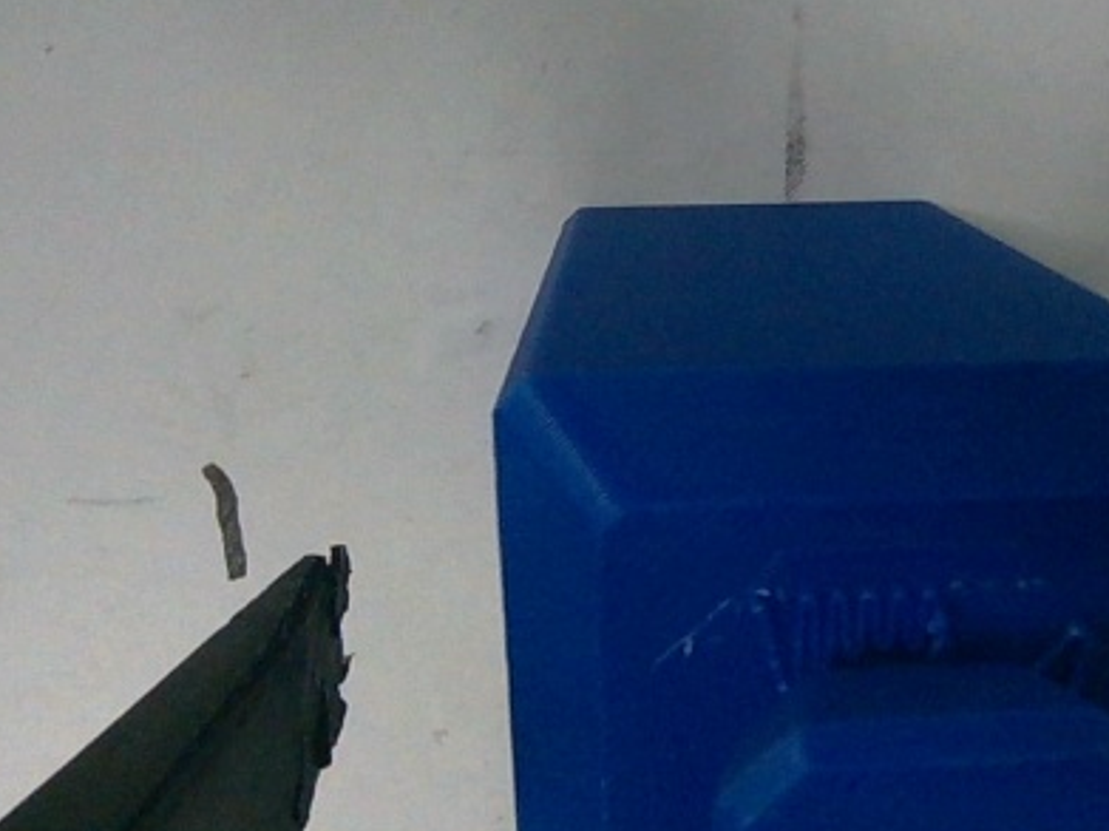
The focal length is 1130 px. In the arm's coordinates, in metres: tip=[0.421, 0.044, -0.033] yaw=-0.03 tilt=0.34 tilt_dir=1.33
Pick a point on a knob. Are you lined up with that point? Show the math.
Knob: at (951, 806)
Going straight down, the gripper lands at: (756, 561)
Error right in the picture ≈ 0.004 m
Error up in the picture ≈ 0.005 m (as if seen from straight overhead; perspective puts the point's pixel below the landing spot)
Picture right, in the arm's axes = (cos(yaw), sin(yaw)) = (cos(-0.03), sin(-0.03)) = (1.000, -0.030)
Picture up, in the arm's axes = (-sin(yaw), cos(yaw)) = (0.030, 1.000)
Move = error right * picture right + error up * picture up = 0.004 * (1.000, -0.030) + 0.005 * (0.030, 1.000) = (0.004, 0.005) m
New position = tip + move = (0.421, 0.044) + (0.004, 0.005) = (0.425, 0.049) m
Length of the move = sqrt(0.004^2 + 0.005^2) = 0.006 m
Lined up (within 0.02 m)? 0.006 < 0.02, so yes
